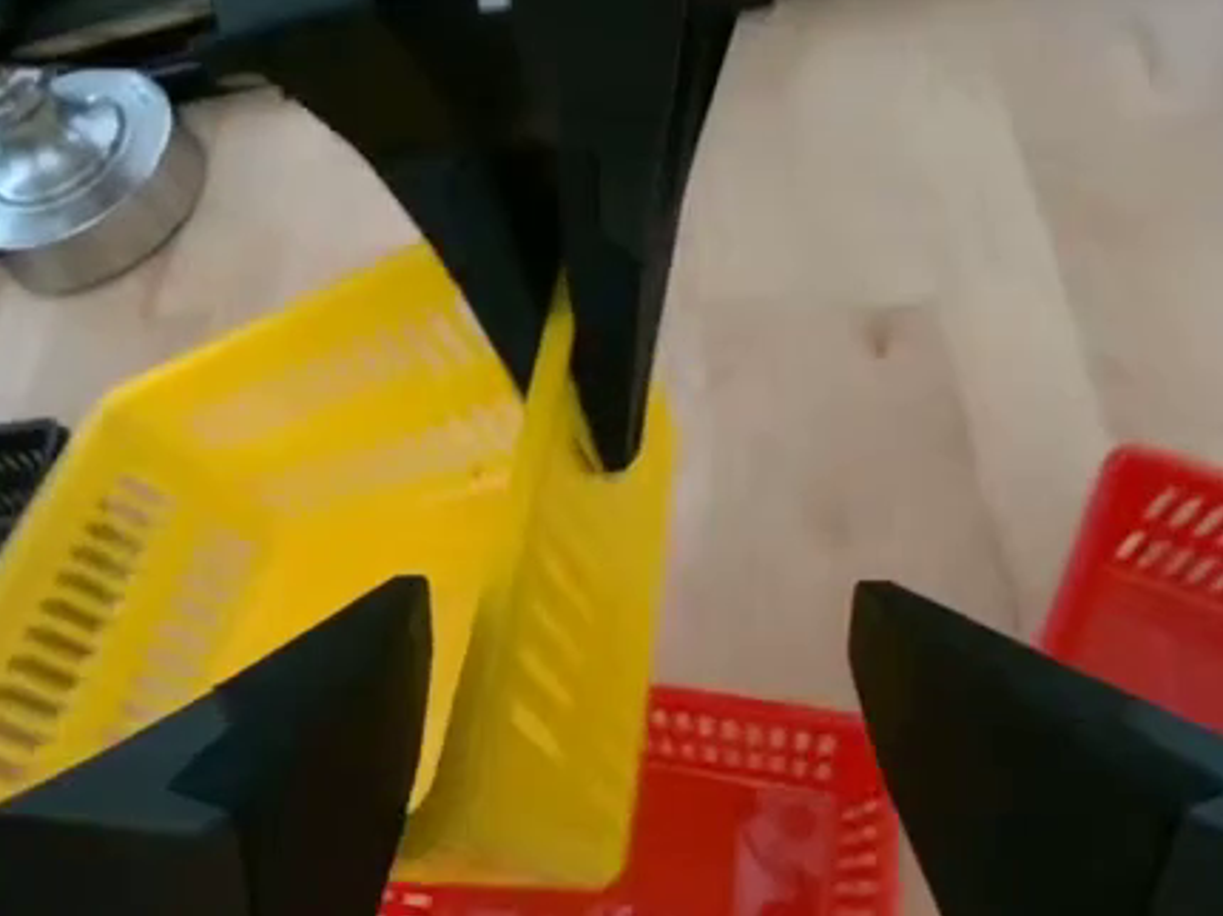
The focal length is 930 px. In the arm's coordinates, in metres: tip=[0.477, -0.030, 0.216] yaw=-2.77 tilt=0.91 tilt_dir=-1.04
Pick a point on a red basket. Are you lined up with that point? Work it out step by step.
Red basket: at (757, 888)
Spot straight below the gripper: (739, 877)
Offset right in the image ≈ 0.005 m
Offset up in the image ≈ -0.003 m
Image right, in the arm's axes = (cos(yaw), sin(yaw)) = (cos(-2.77), sin(-2.77)) = (-0.932, -0.363)
Image up, in the arm's axes = (-sin(yaw), cos(yaw)) = (0.363, -0.932)
Move = offset right × image right + offset up × image up = 0.005 × (-0.932, -0.363) + (-0.003) × (0.363, -0.932) = (-0.006, 0.001) m
New position = tip + move = (0.477, -0.030) + (-0.006, 0.001) = (0.471, -0.029) m
Distance to move = √((-0.006)² + 0.001²) = 0.006 m
Lined up (within 0.02 m)? 0.006 < 0.02, so yes
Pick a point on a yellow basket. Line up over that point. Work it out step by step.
Yellow basket: at (334, 459)
Spot straight below the gripper: (739, 877)
Offset right in the image ≈ -0.084 m
Offset up in the image ≈ 0.081 m
Image right, in the arm's axes = (cos(yaw), sin(yaw)) = (cos(-2.77), sin(-2.77)) = (-0.932, -0.363)
Image up, in the arm's axes = (-sin(yaw), cos(yaw)) = (0.363, -0.932)
Move = offset right × image right + offset up × image up = -0.084 × (-0.932, -0.363) + 0.081 × (0.363, -0.932) = (0.108, -0.045) m
New position = tip + move = (0.477, -0.030) + (0.108, -0.045) = (0.585, -0.075) m
Distance to move = √(0.108² + (-0.045)²) = 0.117 m
Lined up before the move (within 0.02 m)? 0.117 ≥ 0.02, so no
